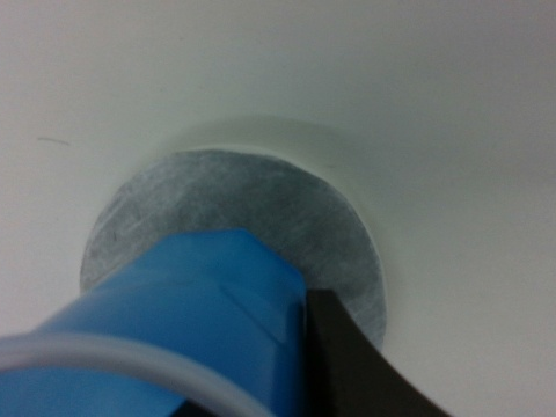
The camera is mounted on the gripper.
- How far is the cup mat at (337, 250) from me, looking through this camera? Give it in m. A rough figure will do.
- Roughly 0.13 m from the viewpoint.
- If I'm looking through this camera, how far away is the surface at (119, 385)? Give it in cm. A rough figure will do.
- Close to 12 cm.
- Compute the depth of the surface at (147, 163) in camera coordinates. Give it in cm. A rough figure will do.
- 13 cm, roughly.
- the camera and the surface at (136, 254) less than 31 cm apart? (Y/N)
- Y.
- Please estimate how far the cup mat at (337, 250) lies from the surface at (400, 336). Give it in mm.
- 26 mm
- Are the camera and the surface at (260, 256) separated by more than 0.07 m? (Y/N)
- Y.
